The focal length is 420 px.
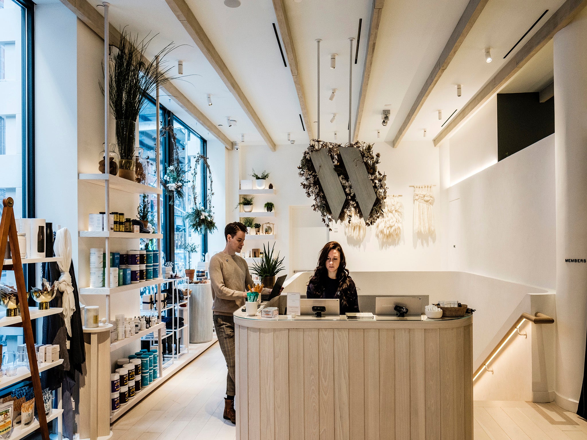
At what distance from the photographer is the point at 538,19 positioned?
3.82 m

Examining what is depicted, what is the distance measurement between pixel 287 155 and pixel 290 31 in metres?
4.82

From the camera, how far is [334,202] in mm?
3664

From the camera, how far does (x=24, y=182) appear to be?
134 inches

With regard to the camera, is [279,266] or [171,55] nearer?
[171,55]

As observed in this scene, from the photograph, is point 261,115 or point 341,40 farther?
point 261,115

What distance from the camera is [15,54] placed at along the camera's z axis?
132 inches

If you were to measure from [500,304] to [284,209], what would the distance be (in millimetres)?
4514

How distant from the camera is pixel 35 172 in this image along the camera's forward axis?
3.49 meters

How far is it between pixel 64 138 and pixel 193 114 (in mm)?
2882

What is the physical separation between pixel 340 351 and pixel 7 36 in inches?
136

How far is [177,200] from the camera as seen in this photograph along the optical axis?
21.1ft

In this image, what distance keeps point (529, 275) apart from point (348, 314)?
2952mm

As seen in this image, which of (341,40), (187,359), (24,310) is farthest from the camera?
(187,359)

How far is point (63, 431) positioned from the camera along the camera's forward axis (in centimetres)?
312

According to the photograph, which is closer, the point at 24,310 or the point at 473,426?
the point at 24,310

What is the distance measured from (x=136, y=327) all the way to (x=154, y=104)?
2.95m

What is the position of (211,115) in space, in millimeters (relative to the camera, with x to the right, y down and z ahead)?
(-1308, -1659, 6738)

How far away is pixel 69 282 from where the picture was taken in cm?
296

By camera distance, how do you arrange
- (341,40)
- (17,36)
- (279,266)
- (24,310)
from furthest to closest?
(279,266) → (341,40) → (17,36) → (24,310)

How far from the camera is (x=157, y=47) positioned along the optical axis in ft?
14.1

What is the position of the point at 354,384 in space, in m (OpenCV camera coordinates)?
(0.40, 1.08, 2.79)

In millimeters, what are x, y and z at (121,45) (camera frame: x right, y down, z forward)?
(-1558, -1579, 3838)
